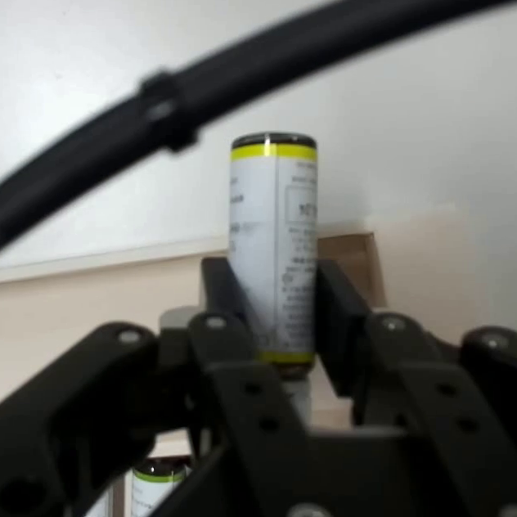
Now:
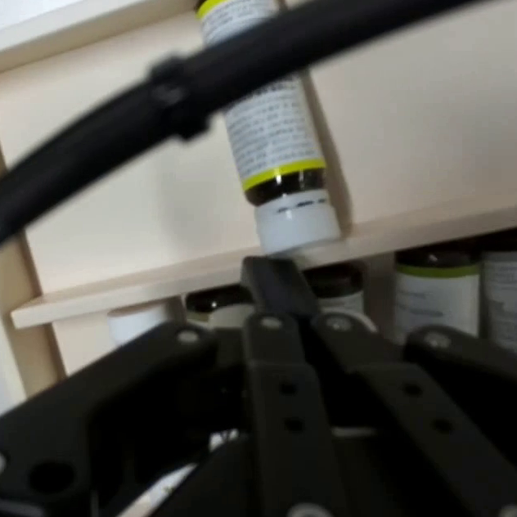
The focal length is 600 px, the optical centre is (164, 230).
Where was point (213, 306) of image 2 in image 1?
hidden
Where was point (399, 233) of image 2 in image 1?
hidden
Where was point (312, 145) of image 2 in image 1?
hidden
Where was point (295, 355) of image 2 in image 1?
on the gripper
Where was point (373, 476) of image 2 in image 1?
on the gripper
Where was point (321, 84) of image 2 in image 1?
hidden
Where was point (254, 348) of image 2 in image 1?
on the gripper
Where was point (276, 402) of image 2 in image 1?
on the gripper
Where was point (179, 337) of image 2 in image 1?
on the gripper
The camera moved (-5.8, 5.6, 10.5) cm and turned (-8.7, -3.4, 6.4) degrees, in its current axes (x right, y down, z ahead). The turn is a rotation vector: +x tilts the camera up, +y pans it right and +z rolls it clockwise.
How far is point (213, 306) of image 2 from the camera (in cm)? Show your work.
Same point in image 1: hidden, so can't triangulate
Estimated depth ~ 18.9 cm
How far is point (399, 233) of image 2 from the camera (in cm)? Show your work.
Same point in image 1: hidden, so can't triangulate
Estimated depth ~ 17.5 cm
